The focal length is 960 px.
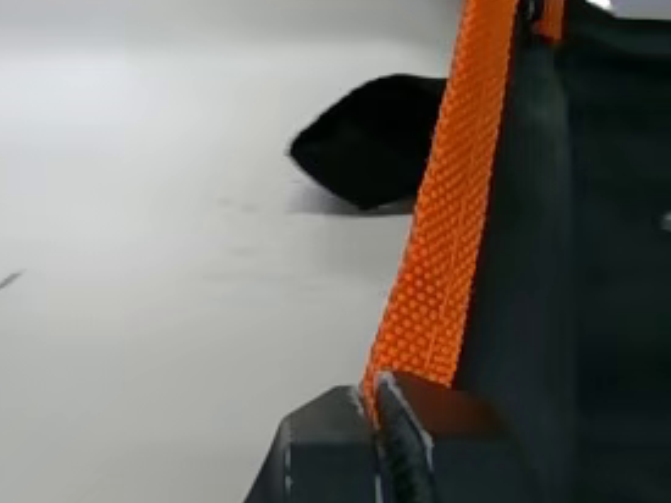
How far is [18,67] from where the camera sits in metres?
0.20

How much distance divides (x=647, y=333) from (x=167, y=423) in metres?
0.08

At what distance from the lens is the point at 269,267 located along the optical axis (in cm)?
16.4

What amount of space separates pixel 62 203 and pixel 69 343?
1.24 inches

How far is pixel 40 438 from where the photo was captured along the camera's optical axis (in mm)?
141

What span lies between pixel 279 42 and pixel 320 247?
0.187 ft

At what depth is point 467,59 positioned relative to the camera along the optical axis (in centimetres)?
15.7

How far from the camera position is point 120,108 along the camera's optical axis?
19.0cm

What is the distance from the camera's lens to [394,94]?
0.17 metres

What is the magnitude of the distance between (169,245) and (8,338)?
1.25 inches

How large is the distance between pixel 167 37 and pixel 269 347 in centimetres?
8.3

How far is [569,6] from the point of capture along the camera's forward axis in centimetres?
20.1

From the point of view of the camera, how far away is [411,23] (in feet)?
0.68

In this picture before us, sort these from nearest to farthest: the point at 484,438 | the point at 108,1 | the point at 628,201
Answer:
the point at 484,438
the point at 628,201
the point at 108,1

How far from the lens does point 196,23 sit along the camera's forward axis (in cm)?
20.8

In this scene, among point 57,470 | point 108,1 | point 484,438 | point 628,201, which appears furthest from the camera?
point 108,1

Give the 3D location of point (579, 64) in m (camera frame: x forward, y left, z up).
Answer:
(0.195, -0.048, 0.036)

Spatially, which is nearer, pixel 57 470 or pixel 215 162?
pixel 57 470

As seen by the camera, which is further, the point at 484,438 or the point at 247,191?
the point at 247,191

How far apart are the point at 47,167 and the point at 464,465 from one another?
0.13 metres

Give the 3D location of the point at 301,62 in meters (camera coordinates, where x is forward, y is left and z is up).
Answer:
(0.199, 0.007, 0.038)

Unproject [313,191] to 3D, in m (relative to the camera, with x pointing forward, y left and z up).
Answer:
(0.176, 0.004, 0.010)
